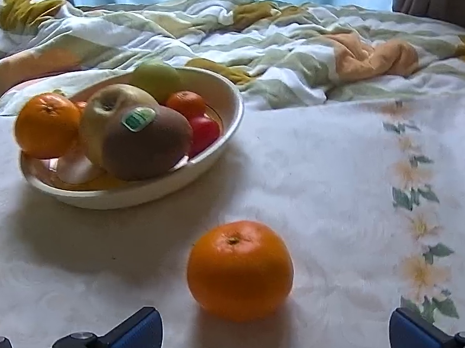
[request] If each object's y is its pixel distance from the top edge of the image, which is nearer zero, the orange at [238, 269] or the kiwi at [148, 139]?
(1) the orange (2) the kiwi
[reply] 2
[request] Copying the photo's arrangement of the orange at [238, 269] and the kiwi at [148, 139] onto a shelf, which side would the kiwi at [148, 139] occupy, left or right?
(1) left (2) right
[reply] 1
[request] To look directly at the kiwi at [148, 139], should a person sharing the camera's viewpoint turn left or right?
(1) left (2) right
[reply] 1
